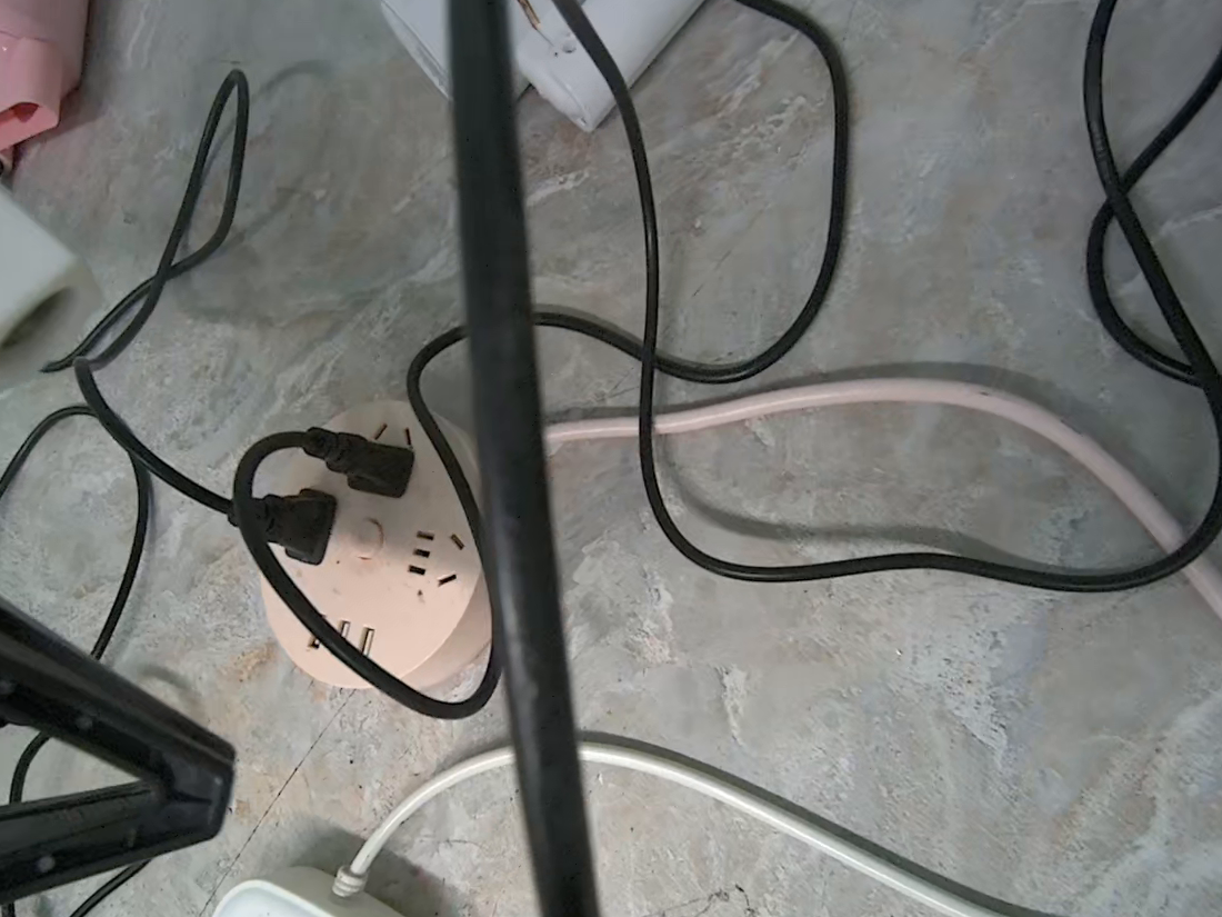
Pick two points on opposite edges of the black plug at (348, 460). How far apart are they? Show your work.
Physical size ≈ 3.9 cm
Opposite edges: (303, 449), (410, 476)
Apparent size = √((410 − 303)² + (476 − 449)²) = 110 px
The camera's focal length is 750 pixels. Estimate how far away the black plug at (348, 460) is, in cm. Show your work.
Depth = focal length × physical size / apparent size = 750 × 3.9 / 110 = 26.6 cm
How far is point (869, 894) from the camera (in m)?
0.235
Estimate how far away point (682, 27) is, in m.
0.318
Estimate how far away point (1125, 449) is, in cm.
23.2
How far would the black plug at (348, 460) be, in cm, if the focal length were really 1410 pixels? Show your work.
Depth = focal length × physical size / apparent size = 1410 × 3.9 / 110 = 50.0 cm
